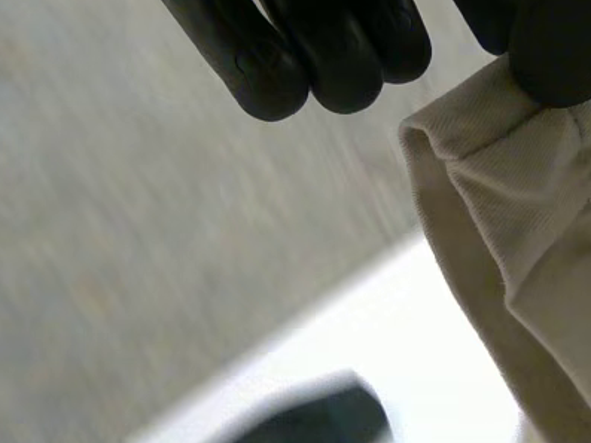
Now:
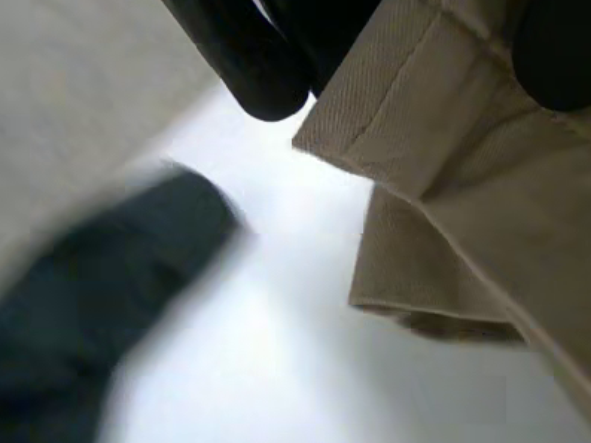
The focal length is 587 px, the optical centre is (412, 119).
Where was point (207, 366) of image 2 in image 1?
out of view
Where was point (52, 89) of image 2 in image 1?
[252, 260]
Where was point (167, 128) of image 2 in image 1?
[320, 300]
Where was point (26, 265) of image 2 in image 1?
[262, 425]
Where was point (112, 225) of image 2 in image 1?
[316, 410]
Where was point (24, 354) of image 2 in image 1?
out of view
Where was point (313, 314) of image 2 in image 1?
out of view
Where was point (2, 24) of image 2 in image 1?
[234, 211]
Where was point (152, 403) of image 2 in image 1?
out of view
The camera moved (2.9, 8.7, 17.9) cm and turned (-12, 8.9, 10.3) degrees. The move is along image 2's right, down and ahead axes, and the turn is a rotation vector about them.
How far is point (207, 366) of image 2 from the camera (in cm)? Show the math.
Match in image 1: out of view, so can't triangulate
Estimated depth ≈ 21.4 cm
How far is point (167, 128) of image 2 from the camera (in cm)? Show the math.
Match in image 1: (320, 300)
Lens distortion: small
Corrected for the turn = (320, 300) rotated by (12, -8.9, -10.3) degrees = (253, 197)
Shift in x = 253 − 167 = 86 px
Pixels from centre = 253 − 412 = -159 px
Depth = (focal length × move right − pixels from centre × move ahead) / shift = (587 × 2.9 − (-159) × 17.9) / 86 = (1702.3 − (-2846.1)) / 86 = 4548.4 / 86 = 52.9 cm
